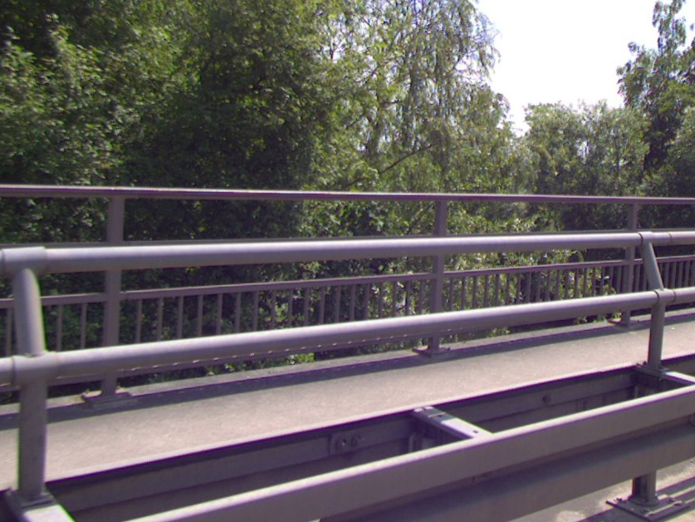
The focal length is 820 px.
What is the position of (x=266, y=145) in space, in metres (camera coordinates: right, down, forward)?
(-1.05, -1.46, 11.01)

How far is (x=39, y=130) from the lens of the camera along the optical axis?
28.9 ft

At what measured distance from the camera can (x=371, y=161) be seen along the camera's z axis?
14.9m

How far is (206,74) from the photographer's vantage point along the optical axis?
34.7 feet

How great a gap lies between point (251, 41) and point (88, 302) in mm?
3277

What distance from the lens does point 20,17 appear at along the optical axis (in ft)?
34.0

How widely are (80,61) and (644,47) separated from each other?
143ft

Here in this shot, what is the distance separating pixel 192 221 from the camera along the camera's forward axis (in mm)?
11071

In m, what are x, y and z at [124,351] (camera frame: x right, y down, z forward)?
(-2.52, 0.98, 9.88)

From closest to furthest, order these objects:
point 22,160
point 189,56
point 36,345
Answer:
point 36,345 → point 22,160 → point 189,56

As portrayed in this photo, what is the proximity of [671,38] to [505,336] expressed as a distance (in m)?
39.9

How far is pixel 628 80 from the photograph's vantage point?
47584 mm

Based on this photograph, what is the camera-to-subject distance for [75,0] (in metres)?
10.5

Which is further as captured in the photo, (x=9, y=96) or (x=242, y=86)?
(x=242, y=86)

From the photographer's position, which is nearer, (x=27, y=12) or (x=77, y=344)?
(x=77, y=344)

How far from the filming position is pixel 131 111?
10.9m

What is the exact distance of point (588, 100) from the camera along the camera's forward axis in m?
40.2

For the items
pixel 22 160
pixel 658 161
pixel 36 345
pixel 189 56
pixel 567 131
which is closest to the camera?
pixel 36 345

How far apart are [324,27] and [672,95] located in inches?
1398

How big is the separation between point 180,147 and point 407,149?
5064 millimetres

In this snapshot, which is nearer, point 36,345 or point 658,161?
point 36,345

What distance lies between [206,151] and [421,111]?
16.9 ft

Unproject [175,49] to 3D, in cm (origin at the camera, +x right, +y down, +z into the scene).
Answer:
(-200, -240, 983)
